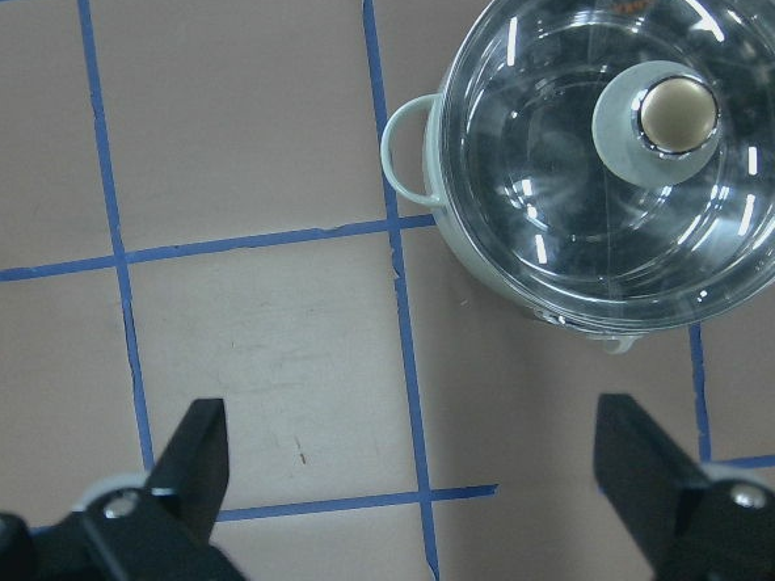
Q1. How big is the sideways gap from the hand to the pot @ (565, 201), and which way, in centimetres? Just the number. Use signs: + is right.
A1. 13.3

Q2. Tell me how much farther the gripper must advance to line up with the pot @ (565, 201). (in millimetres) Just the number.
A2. 321

